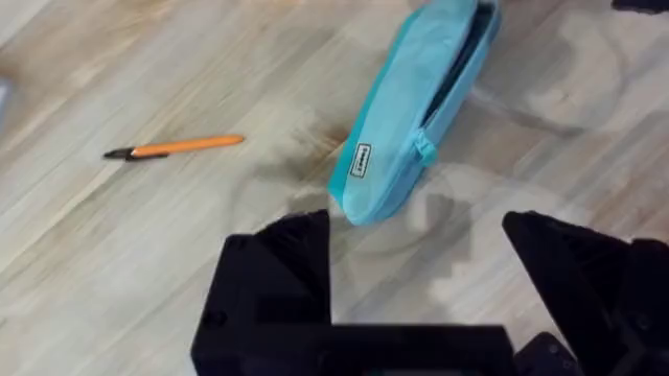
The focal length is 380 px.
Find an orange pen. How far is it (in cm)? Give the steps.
Position in the image: (140, 153)
Opposite edges: (106, 157), (243, 140)
Size in the image = sqrt((243 - 106)^2 + (157 - 140)^2) = 138 px
Real size ≈ 14.5 cm
Distance from the camera = focal length * real size / size in the image = 380 * 14.5 / 138 = 39.9 cm
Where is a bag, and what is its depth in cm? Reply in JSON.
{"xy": [425, 77], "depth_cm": 31.1}
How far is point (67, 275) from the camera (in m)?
0.403
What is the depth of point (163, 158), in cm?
40.2
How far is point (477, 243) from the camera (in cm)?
40.1
